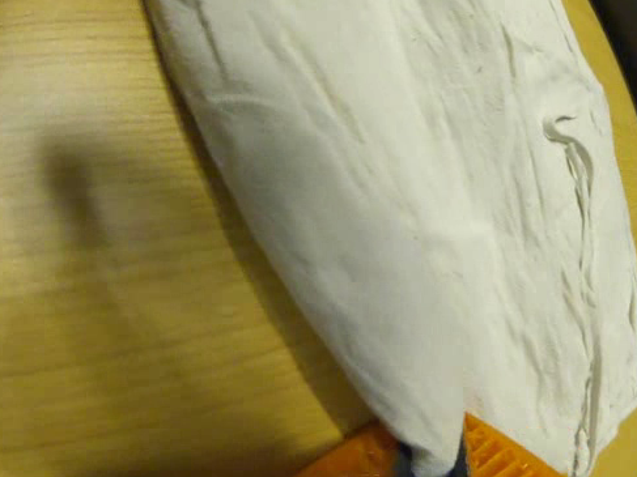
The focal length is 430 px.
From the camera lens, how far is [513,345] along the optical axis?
16.7 centimetres

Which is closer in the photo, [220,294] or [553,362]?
[220,294]

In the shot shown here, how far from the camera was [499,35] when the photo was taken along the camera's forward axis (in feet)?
0.564

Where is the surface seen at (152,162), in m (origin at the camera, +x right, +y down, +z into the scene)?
(-0.045, -0.022, 0.103)

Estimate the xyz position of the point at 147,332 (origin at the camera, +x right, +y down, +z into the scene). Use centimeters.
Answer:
(-4.4, 2.6, 9.6)

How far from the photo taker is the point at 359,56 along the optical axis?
0.141 metres

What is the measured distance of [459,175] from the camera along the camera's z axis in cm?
16.6

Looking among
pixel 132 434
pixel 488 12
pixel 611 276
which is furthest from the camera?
pixel 611 276

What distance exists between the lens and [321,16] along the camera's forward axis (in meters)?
0.133

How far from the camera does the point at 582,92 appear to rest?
28.2 cm

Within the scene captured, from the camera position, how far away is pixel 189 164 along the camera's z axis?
0.109m

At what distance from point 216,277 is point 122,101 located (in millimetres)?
60

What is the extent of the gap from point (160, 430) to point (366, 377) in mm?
61

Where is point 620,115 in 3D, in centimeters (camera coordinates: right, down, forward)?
(36.9, -18.3, 40.5)

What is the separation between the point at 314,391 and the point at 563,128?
0.249m

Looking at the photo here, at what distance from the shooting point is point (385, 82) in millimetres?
147

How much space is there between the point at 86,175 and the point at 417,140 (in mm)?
116

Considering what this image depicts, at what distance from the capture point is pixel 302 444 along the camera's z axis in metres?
0.111

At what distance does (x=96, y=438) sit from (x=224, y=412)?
0.037 metres

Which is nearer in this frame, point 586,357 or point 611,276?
point 586,357

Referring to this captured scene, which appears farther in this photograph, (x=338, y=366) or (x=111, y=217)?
(x=338, y=366)

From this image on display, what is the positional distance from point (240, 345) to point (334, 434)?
44 mm

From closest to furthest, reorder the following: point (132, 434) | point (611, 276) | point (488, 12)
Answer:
point (132, 434)
point (488, 12)
point (611, 276)
